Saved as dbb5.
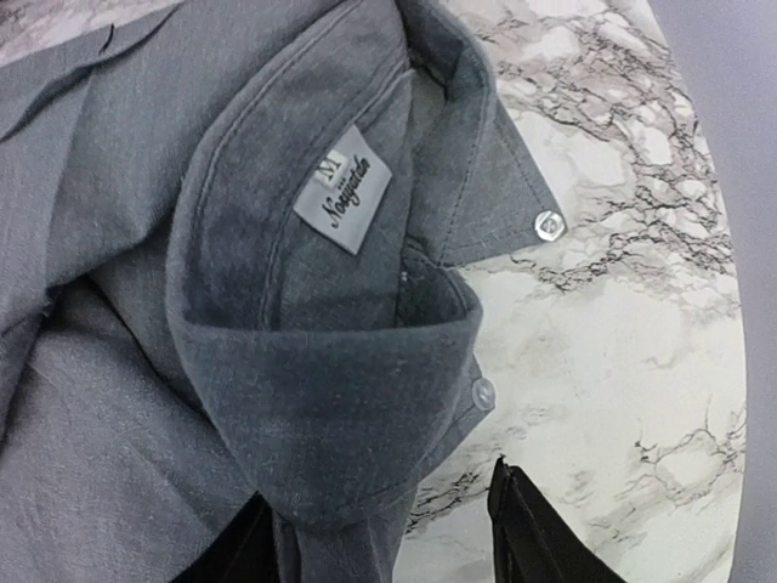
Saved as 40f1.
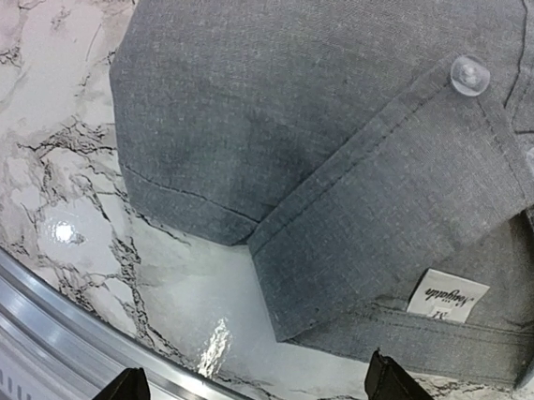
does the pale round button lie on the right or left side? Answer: Right
